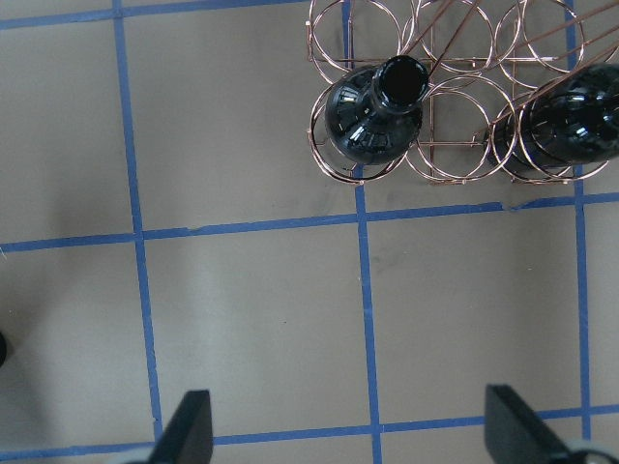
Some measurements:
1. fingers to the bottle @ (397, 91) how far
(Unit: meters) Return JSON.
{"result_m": 0.150}
